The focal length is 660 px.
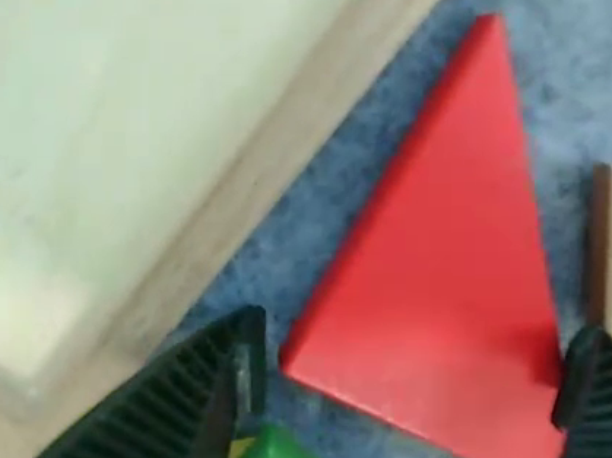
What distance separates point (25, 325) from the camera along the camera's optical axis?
0.121 m

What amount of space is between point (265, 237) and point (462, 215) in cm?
3.5

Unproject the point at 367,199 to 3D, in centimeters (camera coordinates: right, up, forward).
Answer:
(1.1, 0.5, 11.7)

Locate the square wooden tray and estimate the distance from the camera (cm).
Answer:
[362, 44], 10.8 cm

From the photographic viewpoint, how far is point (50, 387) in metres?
0.125

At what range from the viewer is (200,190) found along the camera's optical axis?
115mm

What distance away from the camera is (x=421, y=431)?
124 millimetres

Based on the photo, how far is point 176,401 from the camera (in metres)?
0.096

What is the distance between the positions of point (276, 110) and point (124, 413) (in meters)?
0.053

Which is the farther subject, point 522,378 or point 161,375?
point 522,378

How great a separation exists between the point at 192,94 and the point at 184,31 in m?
0.010

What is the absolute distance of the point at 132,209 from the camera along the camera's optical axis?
115mm

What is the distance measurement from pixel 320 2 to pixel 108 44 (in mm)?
35

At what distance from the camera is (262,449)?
114mm

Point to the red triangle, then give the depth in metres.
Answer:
(443, 274), 0.116 metres

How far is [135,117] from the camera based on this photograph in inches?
4.35

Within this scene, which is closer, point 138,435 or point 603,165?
point 138,435

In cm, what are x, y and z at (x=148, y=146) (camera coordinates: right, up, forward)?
(-2.7, 1.4, 11.2)
